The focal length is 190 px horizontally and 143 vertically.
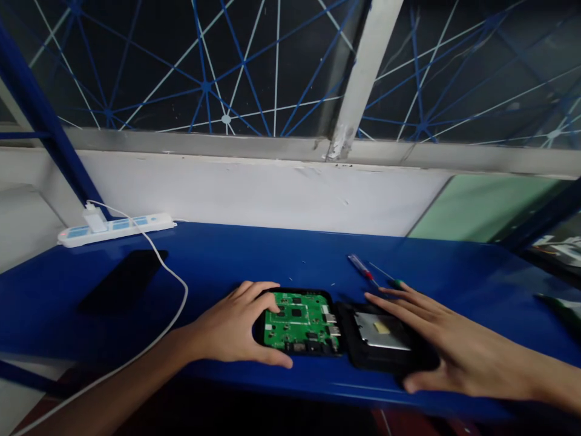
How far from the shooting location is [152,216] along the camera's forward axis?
0.482 metres

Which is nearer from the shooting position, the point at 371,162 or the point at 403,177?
the point at 403,177

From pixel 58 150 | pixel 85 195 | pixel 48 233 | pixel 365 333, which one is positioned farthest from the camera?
pixel 48 233

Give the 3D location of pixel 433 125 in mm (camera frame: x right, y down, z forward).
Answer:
(348, -306, 529)

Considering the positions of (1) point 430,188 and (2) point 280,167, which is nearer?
(2) point 280,167

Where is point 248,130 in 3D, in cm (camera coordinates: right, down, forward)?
(-10.6, -28.7, 45.7)

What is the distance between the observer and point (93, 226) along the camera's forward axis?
0.378 metres

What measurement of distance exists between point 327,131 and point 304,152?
0.079 metres

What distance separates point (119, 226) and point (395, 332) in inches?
24.72

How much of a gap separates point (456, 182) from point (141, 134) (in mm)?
789

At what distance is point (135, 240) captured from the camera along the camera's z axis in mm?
457

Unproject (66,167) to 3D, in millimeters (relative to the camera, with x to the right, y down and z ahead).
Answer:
(-552, -166, 383)

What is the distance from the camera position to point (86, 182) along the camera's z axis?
418 mm

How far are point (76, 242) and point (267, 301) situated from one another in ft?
1.552

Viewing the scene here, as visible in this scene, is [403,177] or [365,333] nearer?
[365,333]

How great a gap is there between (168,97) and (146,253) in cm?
46.9

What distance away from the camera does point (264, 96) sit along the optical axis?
418 millimetres

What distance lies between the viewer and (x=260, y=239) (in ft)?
1.867

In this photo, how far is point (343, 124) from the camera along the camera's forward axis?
0.461m

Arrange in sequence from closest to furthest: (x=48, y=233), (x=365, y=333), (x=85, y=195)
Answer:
1. (x=365, y=333)
2. (x=85, y=195)
3. (x=48, y=233)

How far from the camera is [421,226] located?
1.897 feet

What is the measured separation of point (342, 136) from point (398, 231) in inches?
14.88

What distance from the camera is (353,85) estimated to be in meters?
0.408
